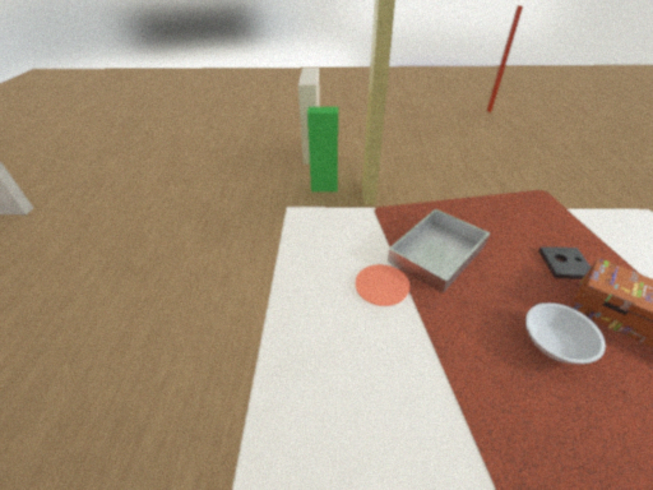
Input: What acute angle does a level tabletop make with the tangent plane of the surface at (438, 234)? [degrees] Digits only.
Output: 0
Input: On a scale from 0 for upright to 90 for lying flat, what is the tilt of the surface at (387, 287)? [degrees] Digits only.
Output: 90
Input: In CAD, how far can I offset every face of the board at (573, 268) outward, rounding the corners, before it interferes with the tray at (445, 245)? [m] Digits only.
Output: 0.093
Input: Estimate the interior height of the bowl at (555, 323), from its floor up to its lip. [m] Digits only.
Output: 0.027
